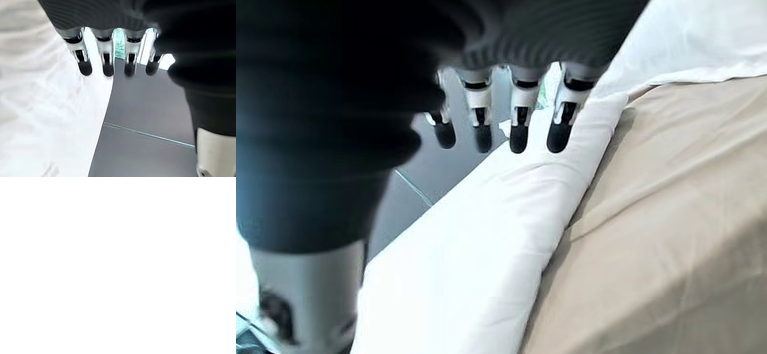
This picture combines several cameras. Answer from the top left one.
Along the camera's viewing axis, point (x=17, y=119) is 0.232 m out.
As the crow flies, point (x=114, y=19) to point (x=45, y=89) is 0.259 m.
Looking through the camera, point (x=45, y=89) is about 0.291 m away.
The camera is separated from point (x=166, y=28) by 0.055 m.
